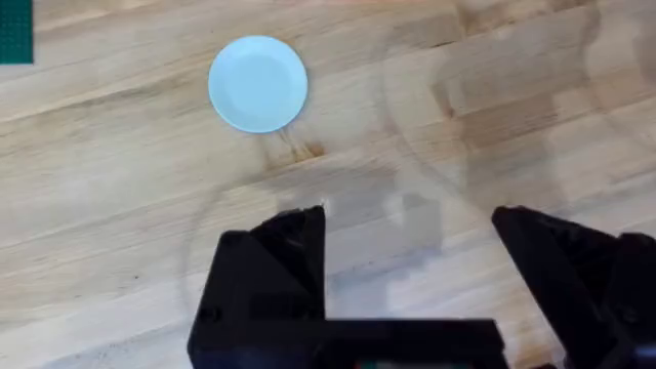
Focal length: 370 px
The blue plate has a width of 11.6 centimetres.
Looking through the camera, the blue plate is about 44.0 centimetres away.
